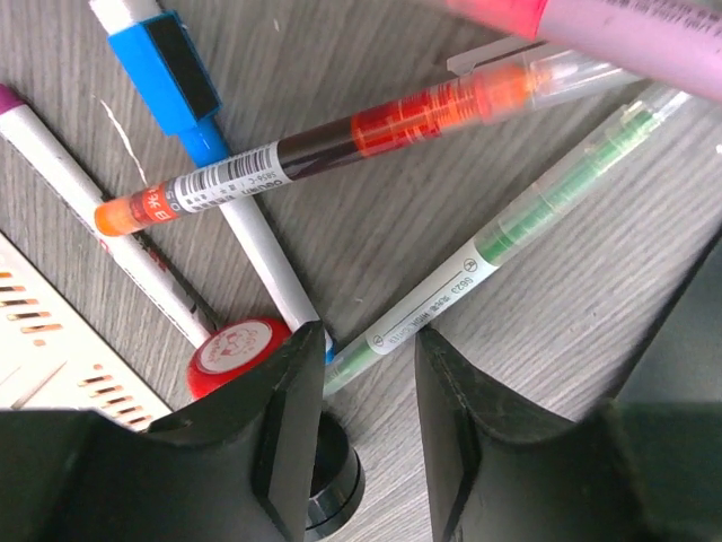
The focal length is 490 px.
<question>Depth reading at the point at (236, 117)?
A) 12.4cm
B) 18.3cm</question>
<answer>A</answer>
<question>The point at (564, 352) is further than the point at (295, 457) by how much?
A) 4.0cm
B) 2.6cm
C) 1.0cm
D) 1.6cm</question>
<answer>A</answer>
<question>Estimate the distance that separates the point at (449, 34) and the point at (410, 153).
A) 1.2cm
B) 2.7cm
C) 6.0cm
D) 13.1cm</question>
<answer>B</answer>
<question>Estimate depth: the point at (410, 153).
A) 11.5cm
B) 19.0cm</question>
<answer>A</answer>
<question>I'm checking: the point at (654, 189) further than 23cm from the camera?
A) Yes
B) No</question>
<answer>B</answer>
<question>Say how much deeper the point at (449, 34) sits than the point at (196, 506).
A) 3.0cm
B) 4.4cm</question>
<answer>B</answer>
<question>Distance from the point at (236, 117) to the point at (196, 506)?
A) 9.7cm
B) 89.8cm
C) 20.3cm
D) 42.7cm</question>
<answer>A</answer>
